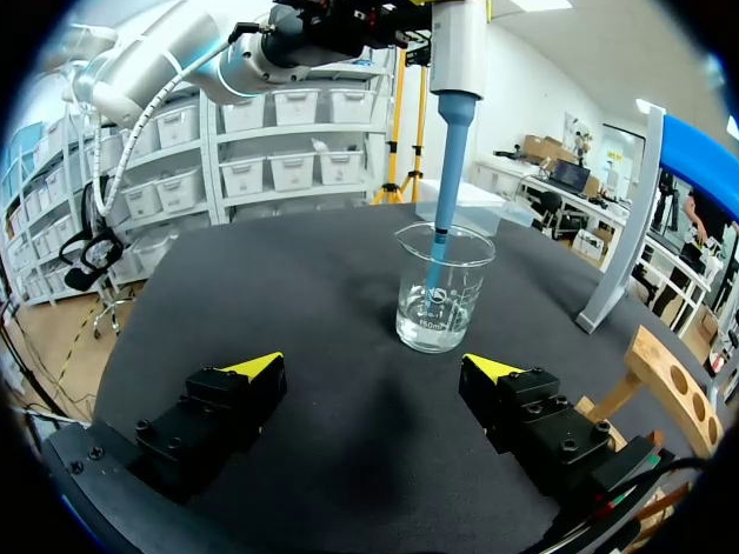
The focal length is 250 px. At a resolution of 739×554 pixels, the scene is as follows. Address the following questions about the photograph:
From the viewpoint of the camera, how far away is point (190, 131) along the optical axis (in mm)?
1010

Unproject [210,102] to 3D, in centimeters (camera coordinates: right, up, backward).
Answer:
(-94.8, 101.1, -95.9)

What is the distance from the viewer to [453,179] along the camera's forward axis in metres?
0.124

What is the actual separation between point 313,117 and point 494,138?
2.110 metres

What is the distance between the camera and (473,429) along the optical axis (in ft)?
0.405

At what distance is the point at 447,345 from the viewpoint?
176 mm

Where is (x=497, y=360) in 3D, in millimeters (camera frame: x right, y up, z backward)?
(100, -67, -170)

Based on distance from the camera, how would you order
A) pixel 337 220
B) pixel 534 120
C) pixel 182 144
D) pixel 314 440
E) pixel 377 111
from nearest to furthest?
pixel 314 440 → pixel 337 220 → pixel 182 144 → pixel 377 111 → pixel 534 120

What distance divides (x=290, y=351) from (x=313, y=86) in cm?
199.8

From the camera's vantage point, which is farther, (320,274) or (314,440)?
(320,274)

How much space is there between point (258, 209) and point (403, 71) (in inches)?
54.45

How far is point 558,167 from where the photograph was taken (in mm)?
1459

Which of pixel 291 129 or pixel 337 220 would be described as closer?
pixel 337 220

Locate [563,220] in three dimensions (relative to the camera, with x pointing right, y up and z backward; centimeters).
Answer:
(239.6, 68.3, -233.0)

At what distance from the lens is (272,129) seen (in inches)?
47.63

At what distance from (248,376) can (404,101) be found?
89.91 inches

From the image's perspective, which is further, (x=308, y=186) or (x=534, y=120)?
(x=534, y=120)

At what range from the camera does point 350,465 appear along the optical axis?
10.8 centimetres

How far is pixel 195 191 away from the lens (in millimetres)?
1241

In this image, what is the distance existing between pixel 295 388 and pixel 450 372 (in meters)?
0.108

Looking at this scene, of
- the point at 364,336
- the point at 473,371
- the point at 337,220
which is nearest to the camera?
the point at 473,371

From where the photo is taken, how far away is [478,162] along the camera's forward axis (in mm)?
2064

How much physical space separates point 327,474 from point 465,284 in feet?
0.449
